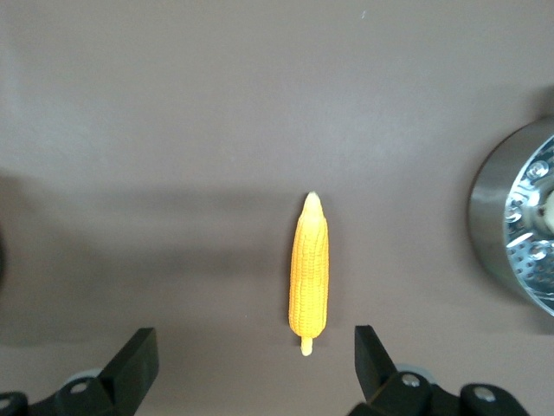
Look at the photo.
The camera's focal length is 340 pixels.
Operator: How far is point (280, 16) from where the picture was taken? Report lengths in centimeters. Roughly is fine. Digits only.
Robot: 39
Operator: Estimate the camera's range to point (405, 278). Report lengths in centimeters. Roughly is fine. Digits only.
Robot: 44
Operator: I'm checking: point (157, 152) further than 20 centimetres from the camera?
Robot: Yep
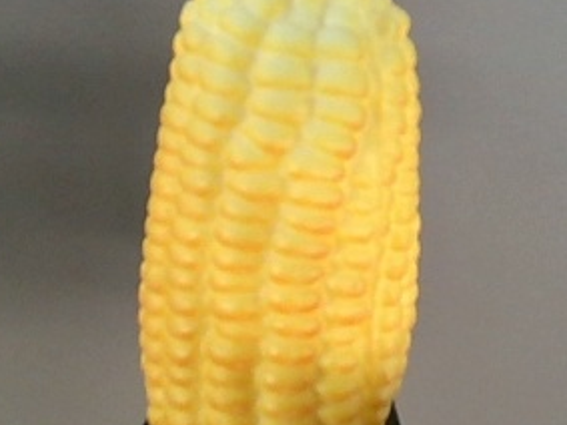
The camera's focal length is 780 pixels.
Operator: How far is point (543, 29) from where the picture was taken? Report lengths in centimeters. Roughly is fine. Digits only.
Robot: 30
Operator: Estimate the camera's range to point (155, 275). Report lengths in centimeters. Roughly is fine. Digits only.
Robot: 13
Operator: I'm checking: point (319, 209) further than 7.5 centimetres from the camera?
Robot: Yep
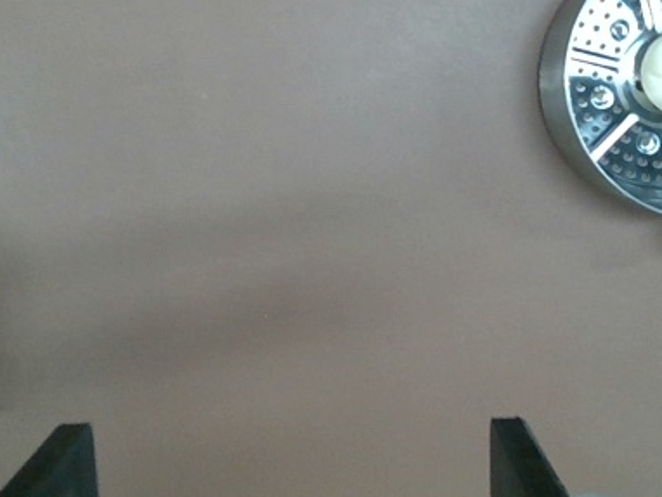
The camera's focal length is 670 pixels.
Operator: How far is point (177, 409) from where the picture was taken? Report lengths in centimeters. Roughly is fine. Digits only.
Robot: 67
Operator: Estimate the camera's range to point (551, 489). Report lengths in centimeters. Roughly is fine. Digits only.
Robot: 12
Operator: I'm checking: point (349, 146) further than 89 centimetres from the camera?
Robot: Nope
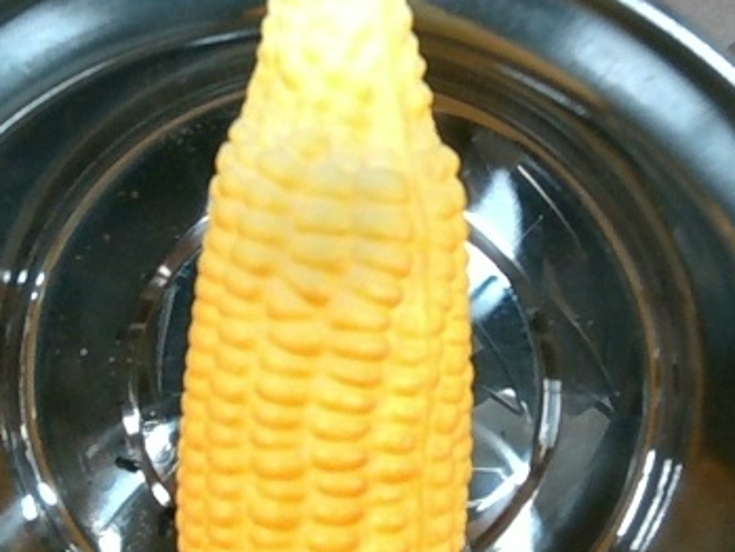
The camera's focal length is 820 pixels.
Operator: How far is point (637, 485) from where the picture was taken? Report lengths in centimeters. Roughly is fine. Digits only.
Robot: 21
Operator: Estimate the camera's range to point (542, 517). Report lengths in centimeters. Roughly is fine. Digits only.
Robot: 23
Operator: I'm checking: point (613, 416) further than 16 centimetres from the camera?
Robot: Yep
